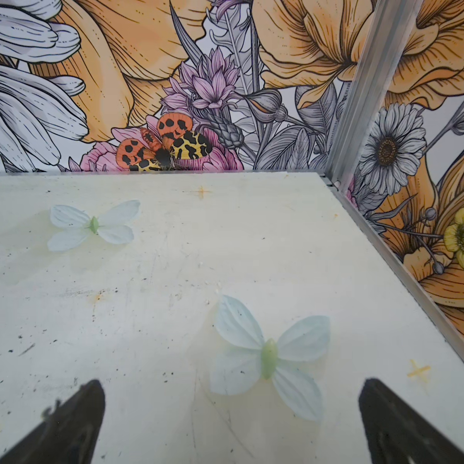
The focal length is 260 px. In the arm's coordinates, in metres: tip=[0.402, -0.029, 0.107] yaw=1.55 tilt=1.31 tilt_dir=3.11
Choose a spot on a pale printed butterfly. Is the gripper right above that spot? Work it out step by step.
Pale printed butterfly: pixel (268, 355)
Going straight down, the gripper lands at: (225, 455)
Offset right in the image ≈ 0.033 m
Offset up in the image ≈ 0.063 m
Image right, in the arm's axes = (cos(yaw), sin(yaw)) = (cos(1.55), sin(1.55)) = (0.021, 1.000)
Image up, in the arm's axes = (-sin(yaw), cos(yaw)) = (-1.000, 0.021)
Move = offset right * image right + offset up * image up = 0.033 * (0.021, 1.000) + 0.063 * (-1.000, 0.021) = (-0.062, 0.034) m
Goal = tip + move = (0.402, -0.029) + (-0.062, 0.034) = (0.340, 0.005) m
Distance to move = sqrt((-0.062)^2 + 0.034^2) = 0.071 m
Lined up (within 0.02 m)? 0.071 >= 0.02, so no
